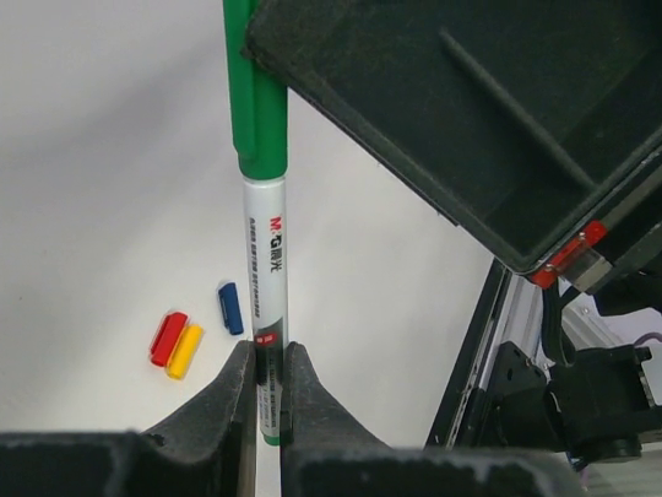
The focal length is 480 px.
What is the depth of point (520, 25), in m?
0.09
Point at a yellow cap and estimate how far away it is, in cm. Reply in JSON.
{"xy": [178, 365], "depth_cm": 33.7}
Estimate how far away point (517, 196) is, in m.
0.11
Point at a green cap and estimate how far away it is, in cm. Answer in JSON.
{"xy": [260, 113], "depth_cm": 9.6}
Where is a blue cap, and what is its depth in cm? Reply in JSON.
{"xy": [227, 293], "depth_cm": 38.1}
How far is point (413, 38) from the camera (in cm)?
8.8
